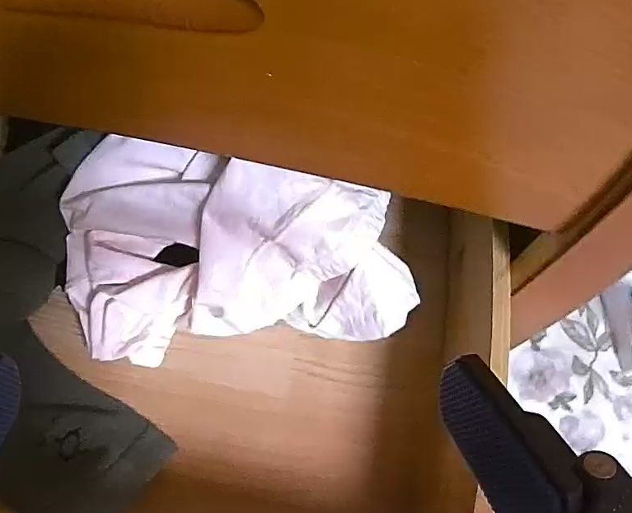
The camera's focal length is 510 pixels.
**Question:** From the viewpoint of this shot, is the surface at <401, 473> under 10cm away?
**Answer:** No.

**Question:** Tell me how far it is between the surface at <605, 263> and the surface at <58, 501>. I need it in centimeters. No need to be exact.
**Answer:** Approx. 28cm.

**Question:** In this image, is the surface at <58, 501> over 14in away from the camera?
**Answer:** No.

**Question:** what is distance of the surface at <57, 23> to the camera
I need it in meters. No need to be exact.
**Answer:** Approx. 0.14m.

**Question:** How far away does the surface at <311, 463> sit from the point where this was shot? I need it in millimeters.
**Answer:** Approx. 250mm.

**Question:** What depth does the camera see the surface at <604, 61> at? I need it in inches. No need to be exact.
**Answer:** Approx. 5in.

